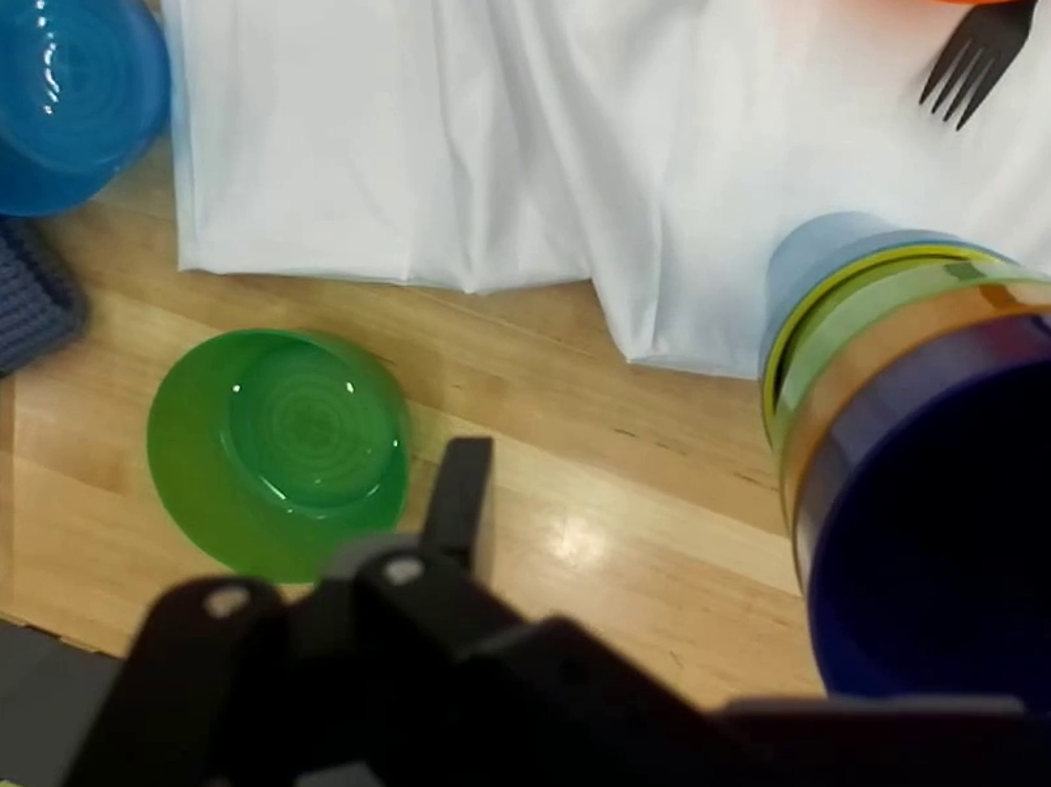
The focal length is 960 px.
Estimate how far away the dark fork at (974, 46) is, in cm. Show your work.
True span: about 2.6 cm
Edge pixels: (953, 32), (1007, 68)
Span in pixels = sqrt((1007 - 953)^2 + (68 - 32)^2) = 65 px
Distance from the camera = focal length * true span / span in pixels = 960 * 2.6 / 65 = 38.4 cm
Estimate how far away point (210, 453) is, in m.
0.457
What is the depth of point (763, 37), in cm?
38.6
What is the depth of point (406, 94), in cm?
41.1
